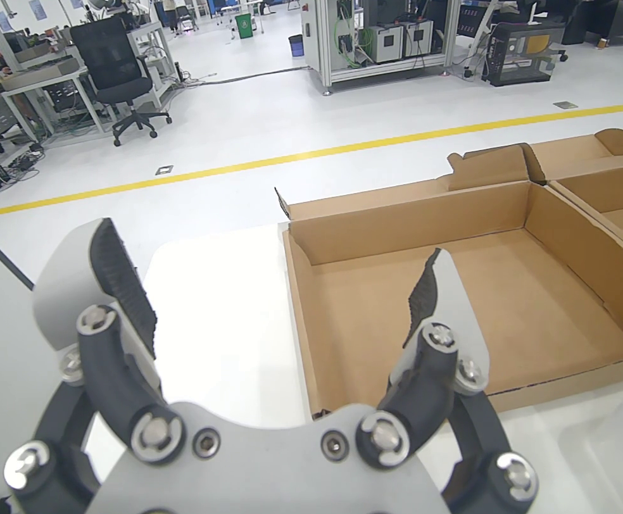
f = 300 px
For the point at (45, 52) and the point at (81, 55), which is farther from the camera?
The point at (45, 52) is further away.
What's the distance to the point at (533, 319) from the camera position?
1.1 feet.
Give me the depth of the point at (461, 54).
9.7 feet from the camera.
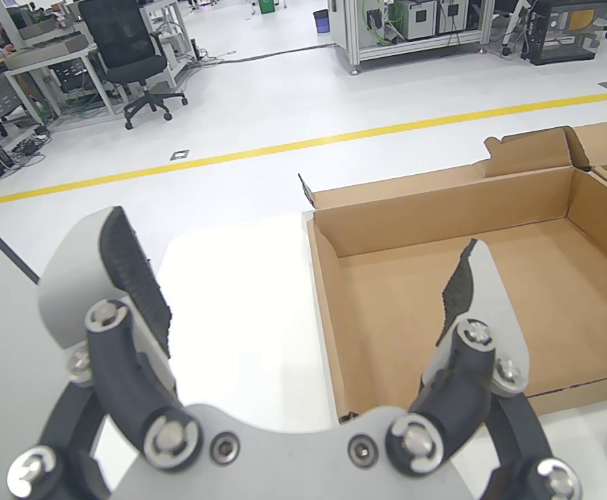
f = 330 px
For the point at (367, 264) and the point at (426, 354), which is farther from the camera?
The point at (367, 264) is further away.
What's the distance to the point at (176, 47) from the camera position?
11.6 feet.
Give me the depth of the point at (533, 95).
6.8 feet from the camera.
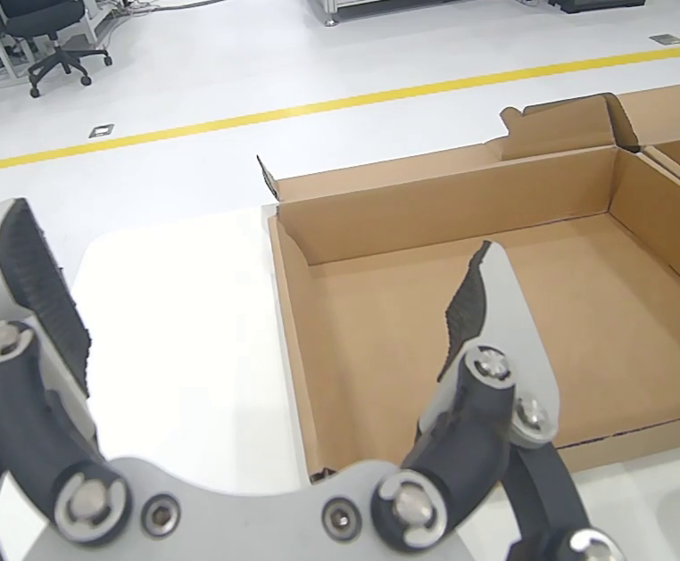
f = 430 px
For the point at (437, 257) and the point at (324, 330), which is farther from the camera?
The point at (437, 257) is further away.
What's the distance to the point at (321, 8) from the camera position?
9.7 feet.
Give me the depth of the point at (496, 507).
0.9 feet from the camera.
